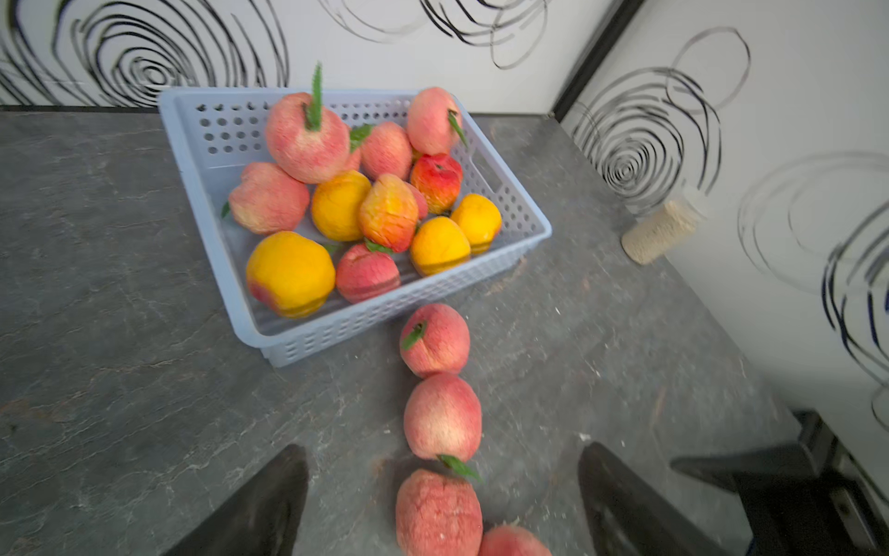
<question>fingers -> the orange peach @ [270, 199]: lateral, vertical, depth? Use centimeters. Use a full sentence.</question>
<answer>The move that takes the tool tip to the orange peach @ [270, 199], in its own frame, is 16.0 centimeters left, 2.0 centimeters up and 22.8 centimeters forward.</answer>
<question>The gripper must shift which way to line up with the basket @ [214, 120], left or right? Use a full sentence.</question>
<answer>The basket @ [214, 120] is positioned to the gripper's left.</answer>
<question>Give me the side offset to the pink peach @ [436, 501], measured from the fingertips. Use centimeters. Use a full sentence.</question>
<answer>Seen from the wrist camera, the pink peach @ [436, 501] is offset from the fingertips by 0.4 centimeters left.</answer>
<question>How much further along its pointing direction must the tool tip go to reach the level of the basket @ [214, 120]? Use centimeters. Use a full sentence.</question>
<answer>To be level with the basket @ [214, 120], the gripper must still advance 28.8 centimeters.</answer>
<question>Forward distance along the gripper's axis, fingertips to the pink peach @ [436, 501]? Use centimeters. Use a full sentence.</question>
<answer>The axial distance from the jaws to the pink peach @ [436, 501] is 7.5 centimeters.</answer>
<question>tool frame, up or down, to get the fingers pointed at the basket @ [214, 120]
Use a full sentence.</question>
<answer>To aim directly at the basket @ [214, 120], the end effector must shift, in its own frame, up.</answer>
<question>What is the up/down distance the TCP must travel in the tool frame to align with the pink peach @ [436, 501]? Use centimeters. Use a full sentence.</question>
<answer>The TCP, moving up or down in the tool frame to center on the pink peach @ [436, 501], needs to go 15.3 centimeters down.</answer>
